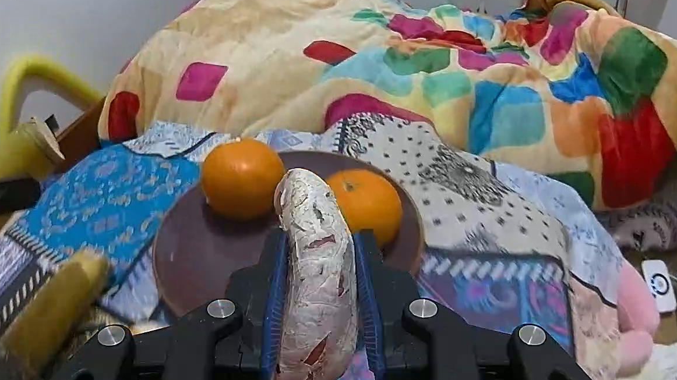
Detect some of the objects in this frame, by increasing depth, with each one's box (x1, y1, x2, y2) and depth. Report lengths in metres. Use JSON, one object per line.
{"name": "orange fruit", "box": [326, 169, 403, 247], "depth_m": 0.227}
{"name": "brown round plate", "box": [153, 151, 423, 316], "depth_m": 0.255}
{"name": "orange fruit", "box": [200, 138, 285, 221], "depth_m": 0.257}

